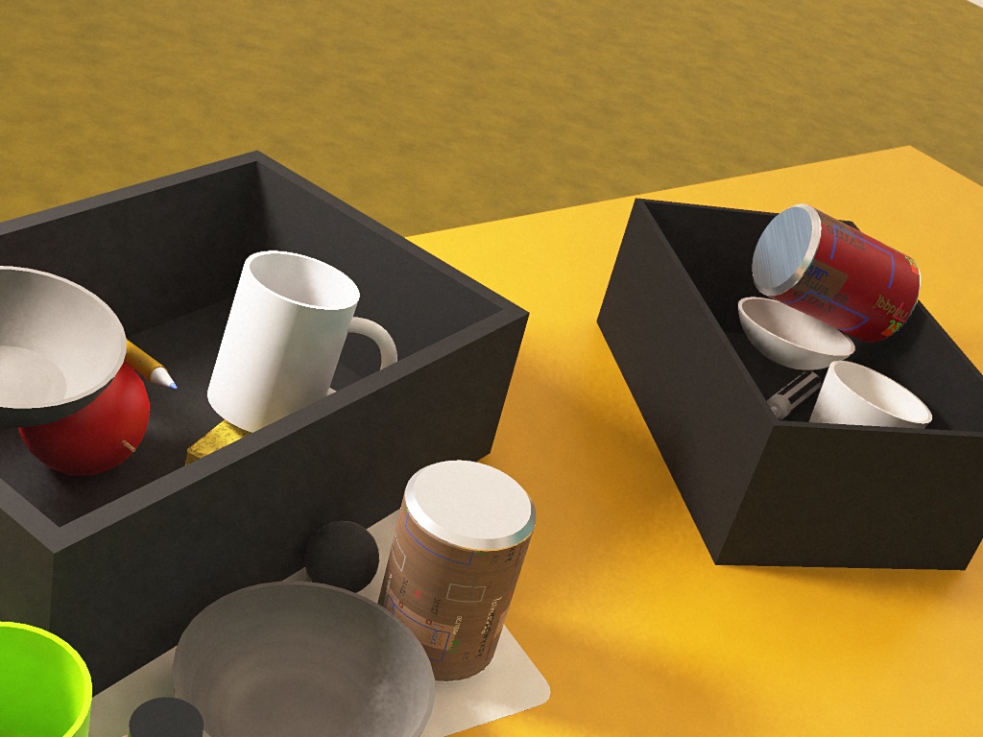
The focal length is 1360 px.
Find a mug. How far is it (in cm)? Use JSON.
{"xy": [286, 339], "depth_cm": 81.3}
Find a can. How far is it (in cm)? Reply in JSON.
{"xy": [458, 562], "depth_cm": 72.3}
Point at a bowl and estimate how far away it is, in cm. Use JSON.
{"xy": [794, 332], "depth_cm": 107.4}
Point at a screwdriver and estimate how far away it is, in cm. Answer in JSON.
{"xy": [794, 394], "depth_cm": 108.8}
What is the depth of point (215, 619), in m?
0.735
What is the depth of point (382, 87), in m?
3.139
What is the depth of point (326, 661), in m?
0.761
